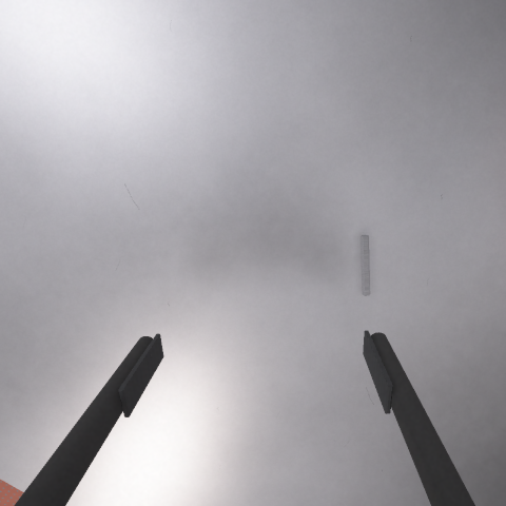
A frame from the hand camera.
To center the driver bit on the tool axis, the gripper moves five centimetres right and two centimetres up.
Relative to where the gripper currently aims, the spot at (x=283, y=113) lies one centimetre right and nine centimetres up.
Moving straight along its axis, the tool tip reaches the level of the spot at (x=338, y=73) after five centimetres.
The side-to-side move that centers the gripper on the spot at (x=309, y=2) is two centimetres right.
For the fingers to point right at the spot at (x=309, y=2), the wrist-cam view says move up.
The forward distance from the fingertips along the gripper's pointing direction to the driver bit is four centimetres.
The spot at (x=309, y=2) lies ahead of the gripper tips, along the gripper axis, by five centimetres.
